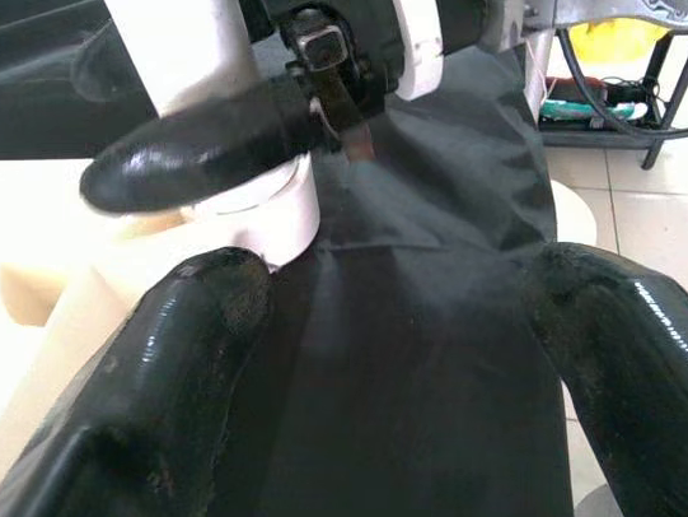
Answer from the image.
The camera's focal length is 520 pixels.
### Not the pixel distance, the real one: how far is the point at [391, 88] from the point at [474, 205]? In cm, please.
About 10.8 centimeters

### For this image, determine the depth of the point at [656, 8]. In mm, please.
About 156 millimeters

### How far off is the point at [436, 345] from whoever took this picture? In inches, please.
About 8.1 inches

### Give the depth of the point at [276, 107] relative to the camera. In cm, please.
About 14.6 centimeters

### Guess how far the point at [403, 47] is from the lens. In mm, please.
About 145 millimeters

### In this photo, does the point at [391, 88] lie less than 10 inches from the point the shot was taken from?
Yes

